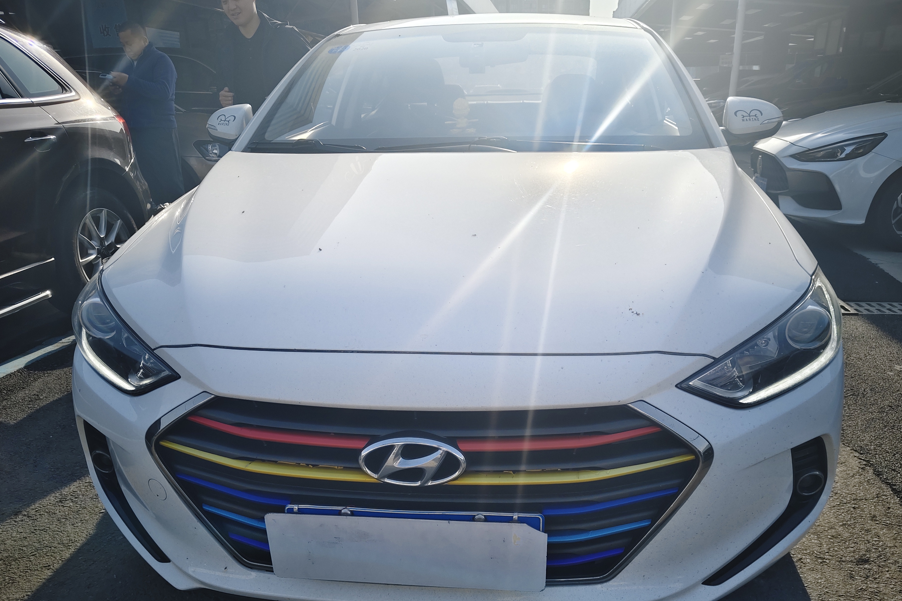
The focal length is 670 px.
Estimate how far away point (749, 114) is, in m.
2.280
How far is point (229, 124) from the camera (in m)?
2.442
